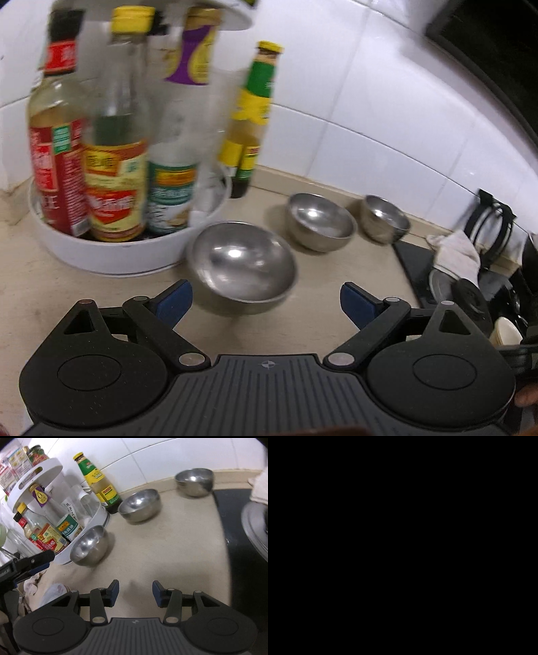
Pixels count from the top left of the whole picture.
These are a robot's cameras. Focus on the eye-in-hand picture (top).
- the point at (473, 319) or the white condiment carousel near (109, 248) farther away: the point at (473, 319)
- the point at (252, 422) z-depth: 3.6 centimeters
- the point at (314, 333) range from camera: 25.9 centimeters
